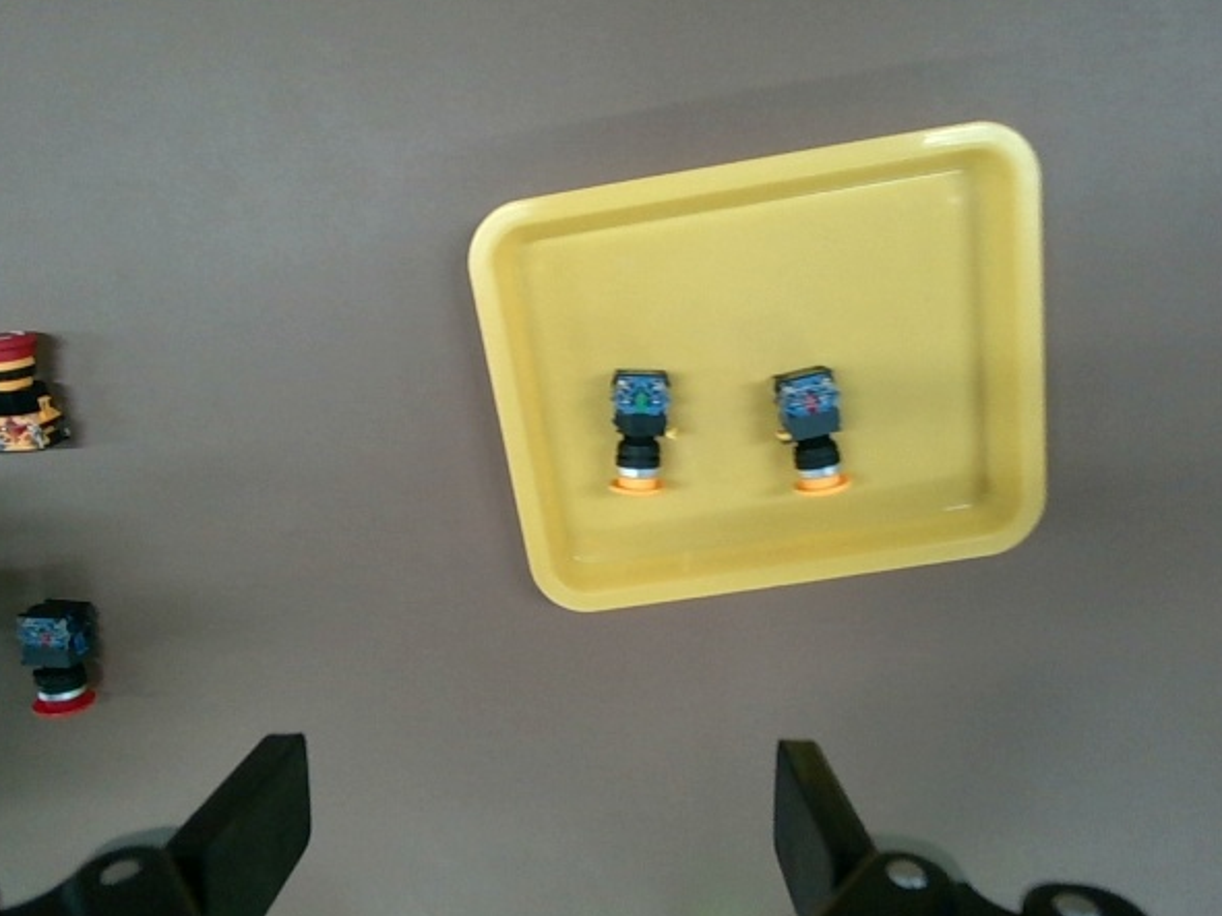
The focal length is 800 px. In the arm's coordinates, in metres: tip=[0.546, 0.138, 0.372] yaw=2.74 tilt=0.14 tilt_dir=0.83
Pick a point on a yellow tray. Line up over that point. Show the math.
Yellow tray: pixel (877, 259)
Where the gripper would land: (609, 419)
Error right in the image ≈ 0.168 m
Error up in the image ≈ 0.102 m
Image right, in the arm's axes = (cos(yaw), sin(yaw)) = (cos(2.74), sin(2.74)) = (-0.920, 0.391)
Image up, in the arm's axes = (-sin(yaw), cos(yaw)) = (-0.391, -0.920)
Move = error right · image right + error up · image up = 0.168 · (-0.920, 0.391) + 0.102 · (-0.391, -0.920) = (-0.194, -0.028) m
New position = tip + move = (0.546, 0.138) + (-0.194, -0.028) = (0.352, 0.110) m
Distance to move = √((-0.194)² + (-0.028)²) = 0.196 m
Lined up already (within 0.02 m)? 0.196 ≥ 0.02, so no
